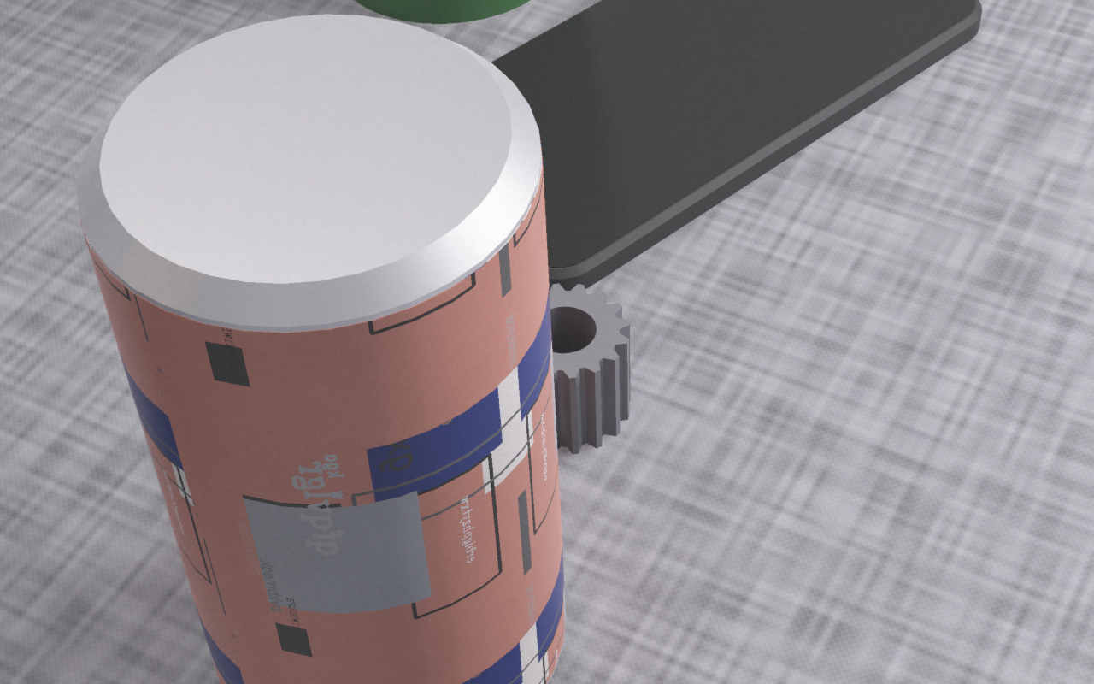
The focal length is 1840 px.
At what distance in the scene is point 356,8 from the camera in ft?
1.590

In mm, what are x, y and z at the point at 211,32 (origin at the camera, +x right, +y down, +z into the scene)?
(-87, -80, 480)

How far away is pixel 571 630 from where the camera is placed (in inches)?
13.67

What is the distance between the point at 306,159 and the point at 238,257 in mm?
21

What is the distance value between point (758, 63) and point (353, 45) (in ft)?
0.637

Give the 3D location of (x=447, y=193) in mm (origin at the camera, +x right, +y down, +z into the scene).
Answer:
(-14, -20, 251)

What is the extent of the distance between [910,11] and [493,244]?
244 millimetres

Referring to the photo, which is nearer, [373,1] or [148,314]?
[148,314]

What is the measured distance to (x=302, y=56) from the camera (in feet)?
0.894

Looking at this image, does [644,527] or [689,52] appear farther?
[689,52]

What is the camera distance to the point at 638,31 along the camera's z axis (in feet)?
1.508

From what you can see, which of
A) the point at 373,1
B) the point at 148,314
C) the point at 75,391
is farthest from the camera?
the point at 373,1

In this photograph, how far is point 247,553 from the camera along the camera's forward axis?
28.0 centimetres

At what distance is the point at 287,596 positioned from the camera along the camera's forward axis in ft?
0.935

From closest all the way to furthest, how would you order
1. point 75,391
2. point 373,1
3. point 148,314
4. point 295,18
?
point 148,314 → point 295,18 → point 75,391 → point 373,1

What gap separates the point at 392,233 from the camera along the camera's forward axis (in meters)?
0.245

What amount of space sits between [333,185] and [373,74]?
24mm

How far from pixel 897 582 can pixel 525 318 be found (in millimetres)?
121

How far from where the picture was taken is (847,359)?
1.287 feet

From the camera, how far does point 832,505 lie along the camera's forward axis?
0.365m

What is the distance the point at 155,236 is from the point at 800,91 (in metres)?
0.230

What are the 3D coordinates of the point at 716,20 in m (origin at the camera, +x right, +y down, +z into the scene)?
(0.042, -0.080, 0.461)
